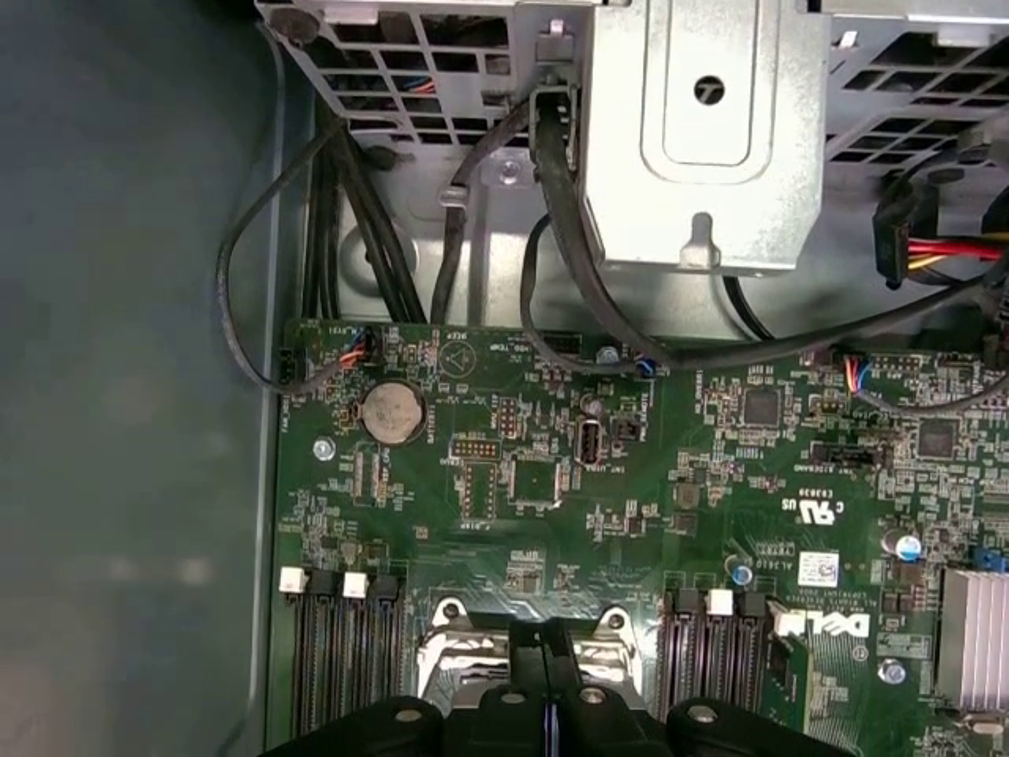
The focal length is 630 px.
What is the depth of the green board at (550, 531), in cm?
21.3
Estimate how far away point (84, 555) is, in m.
0.125
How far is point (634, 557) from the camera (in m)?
0.210
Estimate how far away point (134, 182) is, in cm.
13.5
